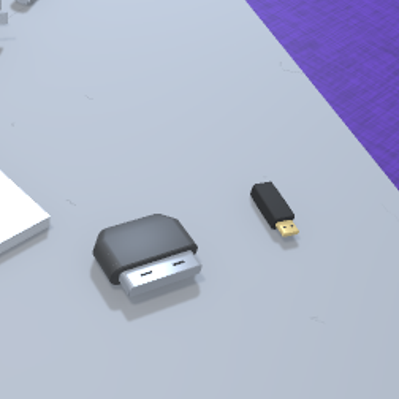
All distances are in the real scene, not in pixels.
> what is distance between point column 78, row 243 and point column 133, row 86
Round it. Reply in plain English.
4 in
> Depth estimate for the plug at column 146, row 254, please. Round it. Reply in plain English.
Depth: 11 in.
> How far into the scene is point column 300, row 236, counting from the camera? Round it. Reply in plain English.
I'd say 13 in.
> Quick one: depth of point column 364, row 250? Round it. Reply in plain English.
That's 13 in.
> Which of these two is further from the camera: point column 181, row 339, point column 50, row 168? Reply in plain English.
point column 50, row 168
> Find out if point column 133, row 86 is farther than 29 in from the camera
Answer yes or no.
no
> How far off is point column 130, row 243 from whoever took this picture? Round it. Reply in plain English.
11 in, roughly.
